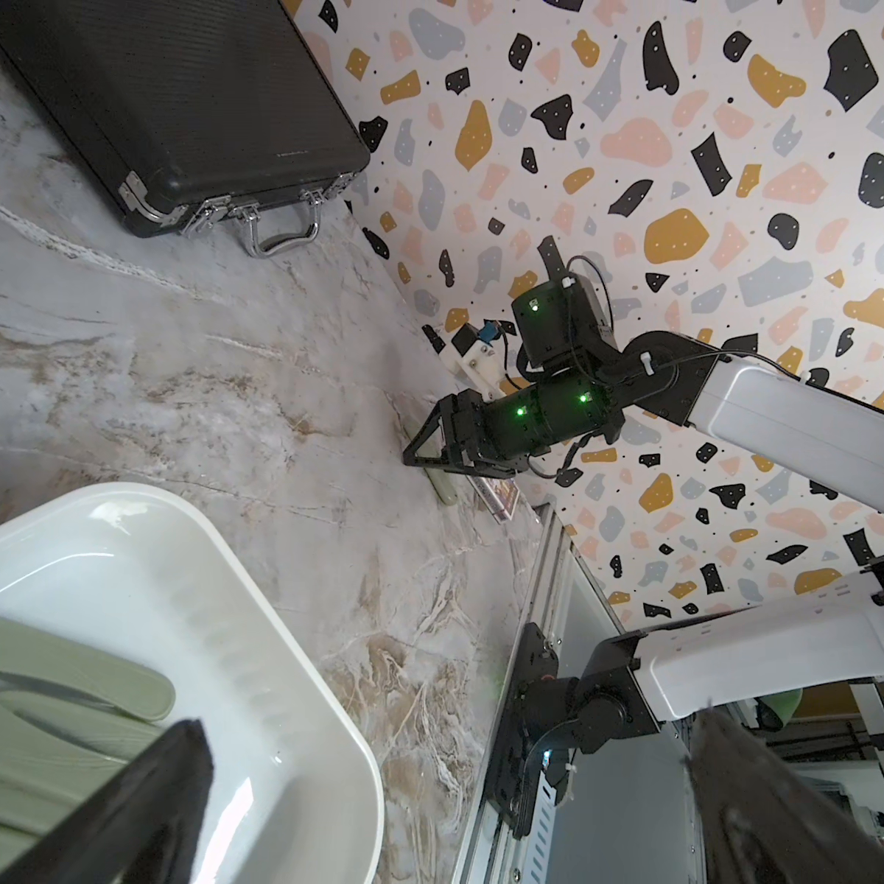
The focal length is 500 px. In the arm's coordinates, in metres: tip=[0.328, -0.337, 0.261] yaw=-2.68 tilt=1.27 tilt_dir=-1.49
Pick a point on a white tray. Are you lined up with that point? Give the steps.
White tray: pixel (112, 566)
Going straight down, the gripper lands at: (48, 795)
Error right in the picture ≈ -0.007 m, after correcting for the viewing angle (in raw pixels, the point is right of the landing spot)
Error up in the picture ≈ 0.102 m
Picture right, in the arm's axes = (cos(yaw), sin(yaw)) = (cos(-2.68), sin(-2.68)) = (-0.895, -0.445)
Picture up, in the arm's axes = (-sin(yaw), cos(yaw)) = (0.445, -0.895)
Move = error right * picture right + error up * picture up = -0.007 * (-0.895, -0.445) + 0.102 * (0.445, -0.895) = (0.052, -0.088) m
Goal = tip + move = (0.328, -0.337) + (0.052, -0.088) = (0.380, -0.425) m
Length of the move = sqrt(0.052^2 + (-0.088)^2) = 0.102 m
Lined up (within 0.02 m)? 0.102 >= 0.02, so no
